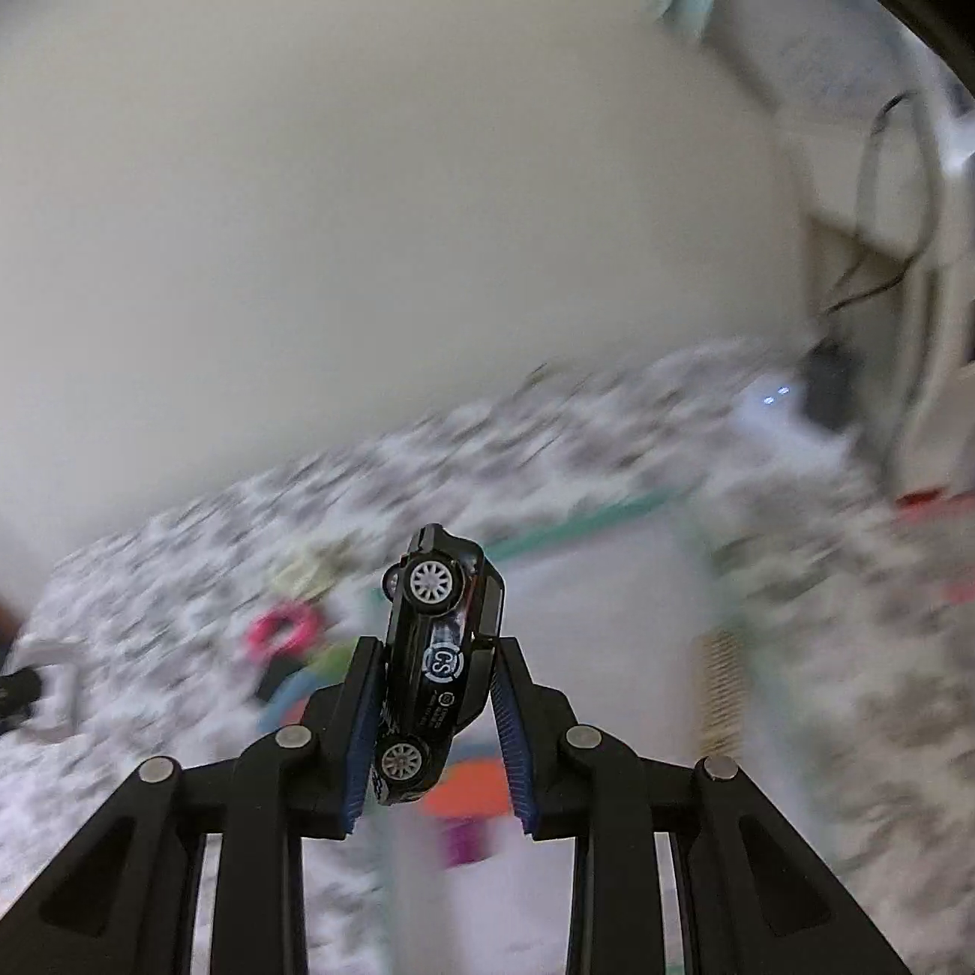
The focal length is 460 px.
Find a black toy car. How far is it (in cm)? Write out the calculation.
Location: (446, 594)
Edge pixels: (388, 663), (491, 668)
Apparent size = sqrt((491 - 388)^2 + (668 - 663)^2) = 103 px
True size ≈ 2.5 cm
Distance = focal length * true size / apparent size = 460 * 2.5 / 103 = 11.2 cm
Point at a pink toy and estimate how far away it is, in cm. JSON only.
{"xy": [292, 628], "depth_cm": 38.8}
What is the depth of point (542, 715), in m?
0.086
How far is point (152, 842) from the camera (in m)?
0.048
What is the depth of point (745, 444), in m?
0.331
